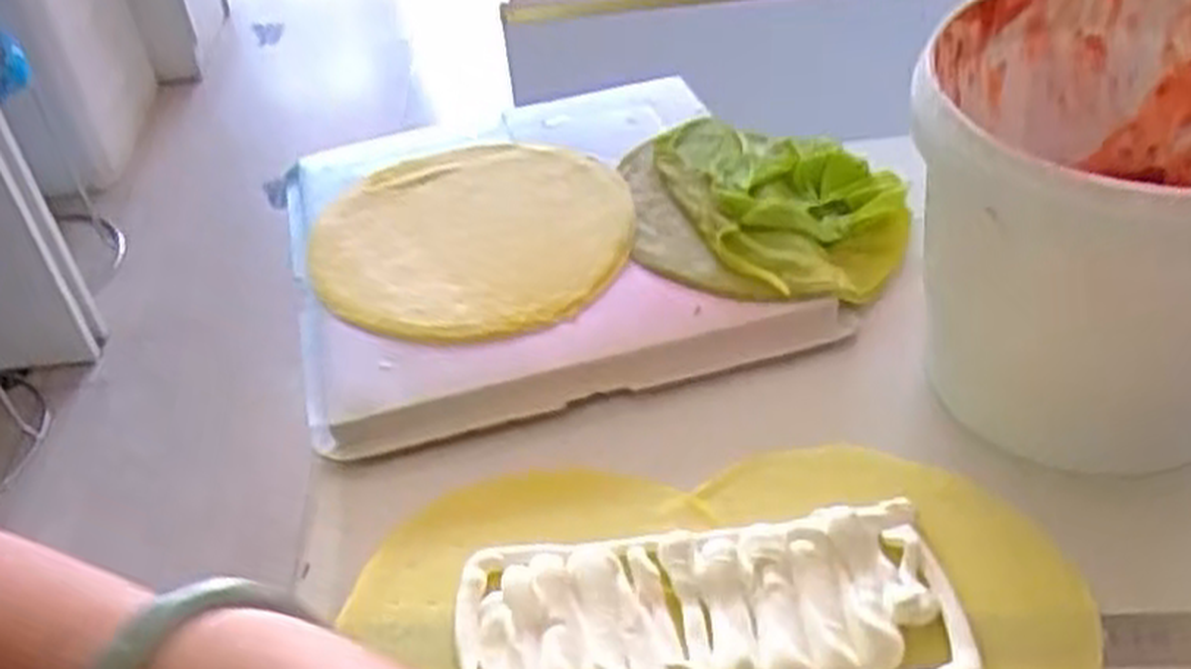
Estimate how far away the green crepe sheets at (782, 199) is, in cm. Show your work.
Edge pixels: (618, 170), (911, 227)
Actual size ~ 19.4 cm
Size in pixels = sqrt((911 - 618)**2 + (227 - 170)**2) = 298 px
Focal length ~ 1150 px
Distance = focal length * actual size / size in pixels = 1150 * 19.4 / 298 = 74.9 cm
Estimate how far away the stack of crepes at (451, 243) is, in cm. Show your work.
Edge pixels: (309, 275), (635, 215)
Actual size ~ 21.0 cm
Size in pixels = sqrt((635 - 309)**2 + (275 - 215)**2) = 331 px
Distance = focal length * actual size / size in pixels = 1150 * 21.0 / 331 = 73.0 cm
